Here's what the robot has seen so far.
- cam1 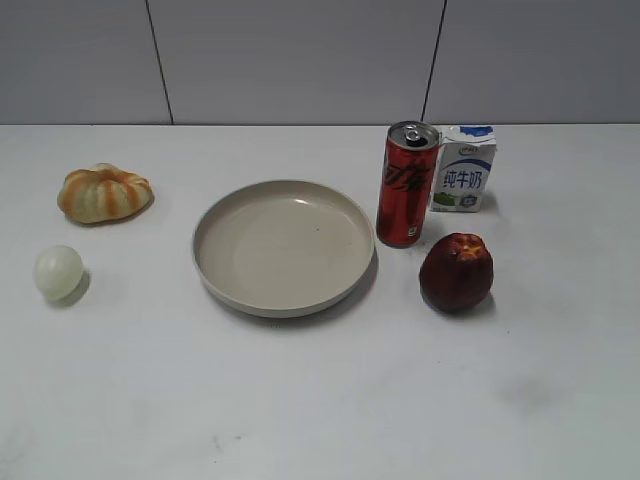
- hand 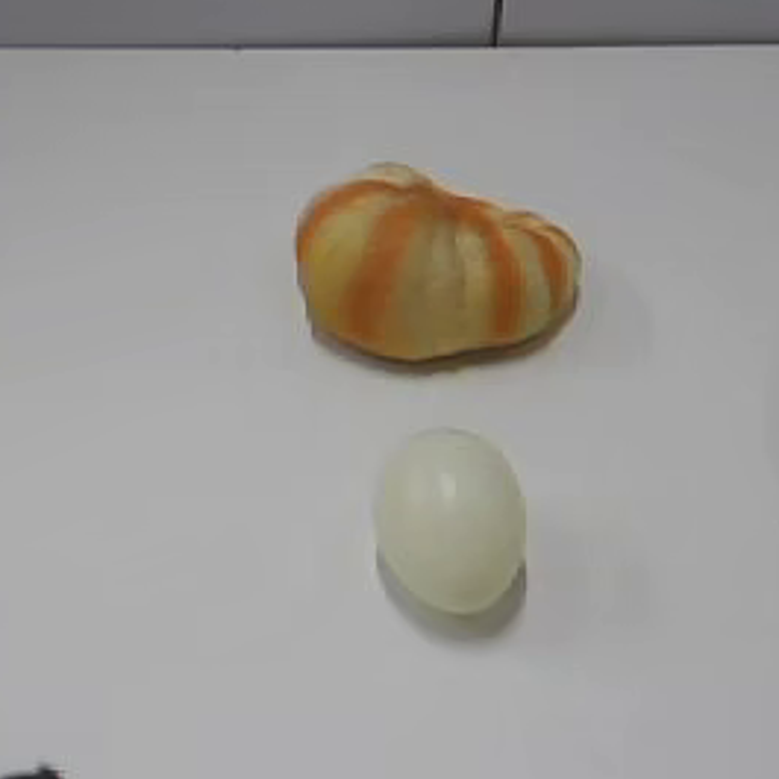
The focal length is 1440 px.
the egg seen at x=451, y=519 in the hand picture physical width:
46 mm
